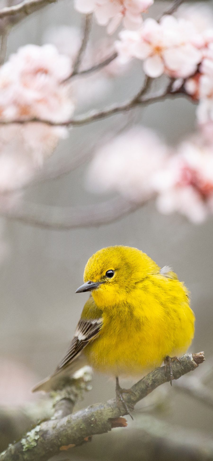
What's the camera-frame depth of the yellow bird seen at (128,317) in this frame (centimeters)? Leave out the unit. 25.2
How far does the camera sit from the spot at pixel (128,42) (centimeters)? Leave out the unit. 25.5
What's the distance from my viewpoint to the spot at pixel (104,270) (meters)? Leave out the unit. 0.241
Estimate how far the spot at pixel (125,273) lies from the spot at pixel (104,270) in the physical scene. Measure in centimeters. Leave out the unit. 1.7
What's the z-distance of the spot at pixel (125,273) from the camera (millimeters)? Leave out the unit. 255
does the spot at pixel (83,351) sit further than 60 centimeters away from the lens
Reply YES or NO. NO.
